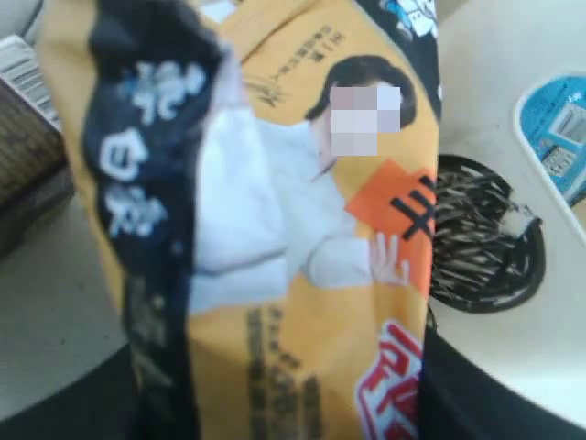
> how far away is pixel (x=51, y=373) from the camera in this shot
Tell me briefly.
The z-distance from the camera to pixel (x=51, y=373) is 129 mm.
> How far is pixel (x=86, y=349) located from pixel (x=568, y=126)? Tell me briefly.
Pixel (x=86, y=349) and pixel (x=568, y=126) sit about 235 mm from each other.
> What depth does the camera see pixel (x=317, y=423) at? Tell me briefly.
Pixel (x=317, y=423) lies at roughly 61 mm from the camera.
> What distance is pixel (x=504, y=338) from the camera at? Tell me briefly.
From the lens, pixel (x=504, y=338) is about 183 mm away.
> In this picture, how far from the camera is pixel (x=543, y=171)? Tell me briefly.
The z-distance from the camera to pixel (x=543, y=171) is 149 mm.
> Which one is farther, camera-wise: pixel (x=86, y=349) or pixel (x=568, y=126)? Tell me briefly.
Between pixel (x=86, y=349) and pixel (x=568, y=126), the more distant from the lens is pixel (x=568, y=126).
